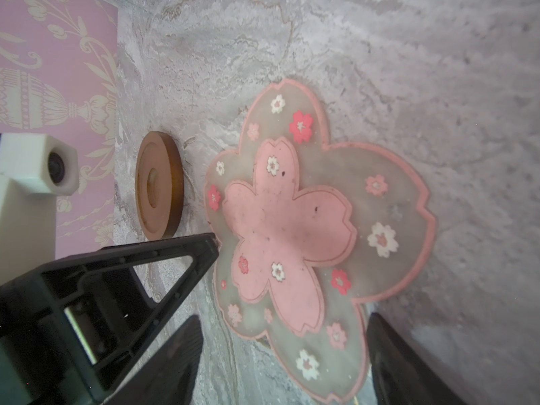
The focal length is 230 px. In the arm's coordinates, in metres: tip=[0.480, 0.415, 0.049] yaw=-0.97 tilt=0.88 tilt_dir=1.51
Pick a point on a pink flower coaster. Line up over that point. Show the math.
Pink flower coaster: at (321, 221)
Where the gripper would land: (316, 306)
Gap right in the image ≈ 0.005 m
Gap up in the image ≈ 0.040 m
Image right, in the arm's axes = (cos(yaw), sin(yaw)) = (cos(-0.97), sin(-0.97)) = (0.565, -0.825)
Image up, in the arm's axes = (-sin(yaw), cos(yaw)) = (0.825, 0.565)
Move = gap right * image right + gap up * image up = 0.005 * (0.565, -0.825) + 0.040 * (0.825, 0.565) = (0.036, 0.018) m
New position = tip + move = (0.480, 0.415) + (0.036, 0.018) = (0.516, 0.433) m
Distance to move = sqrt(0.036^2 + 0.018^2) = 0.040 m
Lined up before the move (within 0.02 m)? 0.040 >= 0.02, so no
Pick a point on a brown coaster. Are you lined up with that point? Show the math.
Brown coaster: at (159, 172)
Where the gripper would land: (316, 306)
Gap right in the image ≈ -0.185 m
Gap up in the image ≈ 0.080 m
Image right, in the arm's axes = (cos(yaw), sin(yaw)) = (cos(-0.97), sin(-0.97)) = (0.565, -0.825)
Image up, in the arm's axes = (-sin(yaw), cos(yaw)) = (0.825, 0.565)
Move = gap right * image right + gap up * image up = -0.185 * (0.565, -0.825) + 0.080 * (0.825, 0.565) = (-0.039, 0.198) m
New position = tip + move = (0.480, 0.415) + (-0.039, 0.198) = (0.441, 0.613) m
Distance to move = sqrt((-0.039)^2 + 0.198^2) = 0.202 m
Lined up (within 0.02 m)? 0.202 >= 0.02, so no
